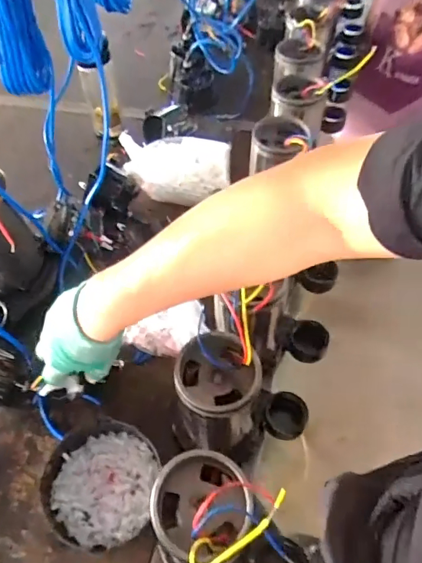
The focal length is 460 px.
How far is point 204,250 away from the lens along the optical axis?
1.295 ft

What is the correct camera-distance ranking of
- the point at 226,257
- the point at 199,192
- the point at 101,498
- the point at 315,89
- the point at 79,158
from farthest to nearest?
1. the point at 79,158
2. the point at 199,192
3. the point at 315,89
4. the point at 101,498
5. the point at 226,257

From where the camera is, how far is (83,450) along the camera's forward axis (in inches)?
23.31

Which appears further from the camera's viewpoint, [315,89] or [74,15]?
[315,89]

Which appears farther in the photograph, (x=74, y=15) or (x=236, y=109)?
(x=236, y=109)

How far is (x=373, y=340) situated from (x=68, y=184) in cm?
86.9

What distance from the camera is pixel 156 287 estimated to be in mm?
418

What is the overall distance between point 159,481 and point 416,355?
0.989 metres

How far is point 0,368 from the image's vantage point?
604mm

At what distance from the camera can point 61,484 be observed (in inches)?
22.15

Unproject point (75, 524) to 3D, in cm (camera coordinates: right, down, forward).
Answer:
(-16.2, 28.8, 54.0)

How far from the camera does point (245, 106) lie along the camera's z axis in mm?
1127

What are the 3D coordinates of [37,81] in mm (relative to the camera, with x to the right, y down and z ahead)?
(-231, -265, 583)

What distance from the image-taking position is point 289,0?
1.103 metres

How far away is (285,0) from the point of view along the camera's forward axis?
42.87 inches

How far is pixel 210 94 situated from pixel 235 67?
81 mm

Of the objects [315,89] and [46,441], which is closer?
[46,441]

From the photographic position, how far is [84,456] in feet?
1.928

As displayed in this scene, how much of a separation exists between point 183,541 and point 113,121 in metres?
0.799

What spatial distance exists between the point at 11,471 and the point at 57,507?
91 millimetres

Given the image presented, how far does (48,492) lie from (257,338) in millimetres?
335

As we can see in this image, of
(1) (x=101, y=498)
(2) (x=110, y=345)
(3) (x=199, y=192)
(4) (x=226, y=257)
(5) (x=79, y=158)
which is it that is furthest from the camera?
(5) (x=79, y=158)

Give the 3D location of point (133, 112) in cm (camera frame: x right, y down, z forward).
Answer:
(-17.5, -37.8, 100.4)
